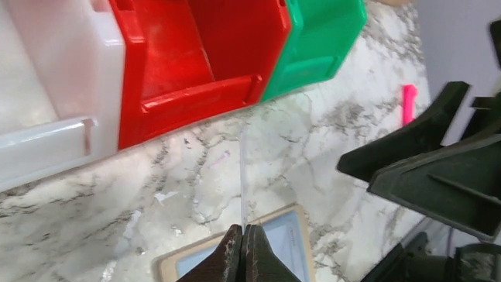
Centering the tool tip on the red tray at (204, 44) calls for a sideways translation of 0.04 m left.
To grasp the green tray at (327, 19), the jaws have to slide right.
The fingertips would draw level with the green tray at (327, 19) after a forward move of 0.24 m.
